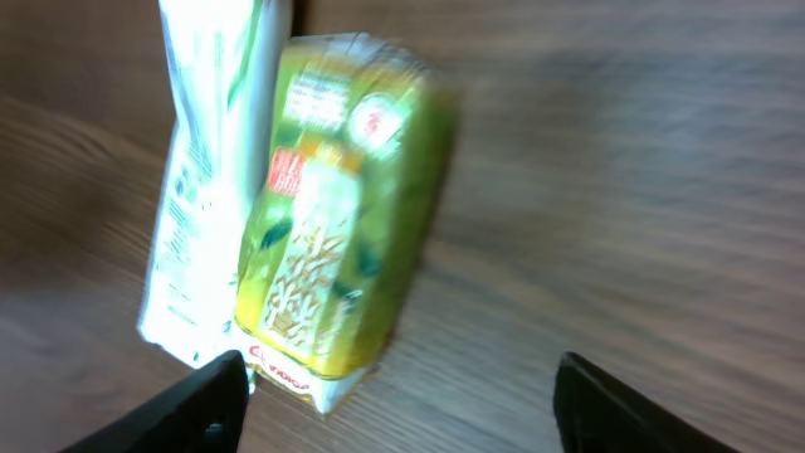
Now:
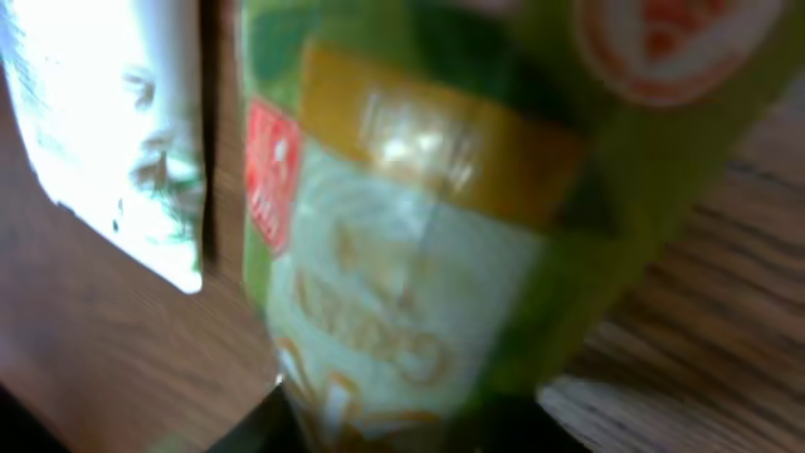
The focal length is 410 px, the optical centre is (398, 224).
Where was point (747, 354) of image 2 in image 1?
[532, 385]
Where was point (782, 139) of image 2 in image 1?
[514, 292]
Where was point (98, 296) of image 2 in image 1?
hidden
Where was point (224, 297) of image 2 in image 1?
[265, 398]
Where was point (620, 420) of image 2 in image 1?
[494, 433]
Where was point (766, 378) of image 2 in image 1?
[542, 395]
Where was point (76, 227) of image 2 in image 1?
[151, 362]
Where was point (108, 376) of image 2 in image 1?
out of view
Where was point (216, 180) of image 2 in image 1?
hidden
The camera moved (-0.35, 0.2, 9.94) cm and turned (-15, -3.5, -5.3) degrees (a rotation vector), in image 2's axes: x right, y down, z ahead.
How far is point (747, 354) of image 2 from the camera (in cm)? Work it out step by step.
Same point in image 1: (532, 385)
Lens distortion: small
Without the rotation = (532, 385) rotated by (15, 3.5, 5.3) degrees = (540, 284)
Disparity in x = 540 - 747 = -207 px
Pixels from centre = 540 - 398 = 142 px
Depth = (focal length × move right - pixels from centre × move ahead) / disparity = (410 × (-0.35) - 142 × 9.94) / (-207) = (-143.5 - 1411.48) / (-207) = -1554.98 / (-207) = 7.5 cm
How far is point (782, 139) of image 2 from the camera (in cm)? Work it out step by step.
Same point in image 1: (514, 292)
Lens distortion: small
Without the rotation = (514, 292) rotated by (15, 3.5, 5.3) degrees = (538, 196)
Disparity in x = 538 - 782 = -244 px
Pixels from centre = 538 - 398 = 140 px
Depth = (focal length × move right - pixels from centre × move ahead) / disparity = (410 × (-0.35) - 140 × 9.94) / (-244) = (-143.5 - 1391.6) / (-244) = -1535.1 / (-244) = 6.3 cm
